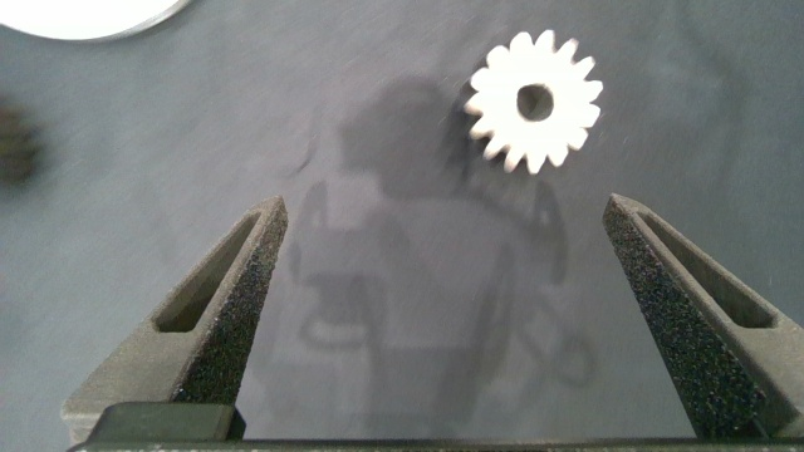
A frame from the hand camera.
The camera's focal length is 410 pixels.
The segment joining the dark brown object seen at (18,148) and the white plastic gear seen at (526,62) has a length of 22.7cm.
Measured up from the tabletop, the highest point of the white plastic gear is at 2.0cm.
